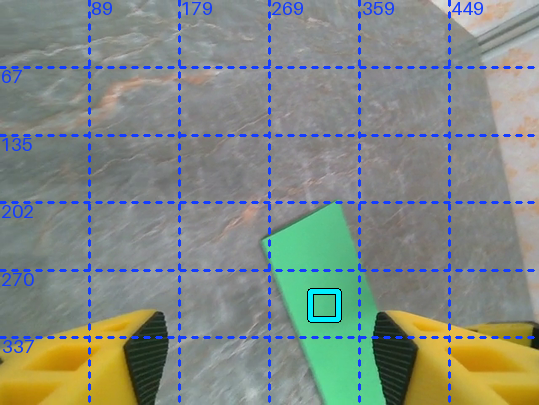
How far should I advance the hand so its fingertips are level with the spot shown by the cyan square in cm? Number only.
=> 13.5
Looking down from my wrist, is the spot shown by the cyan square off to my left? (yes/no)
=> No.
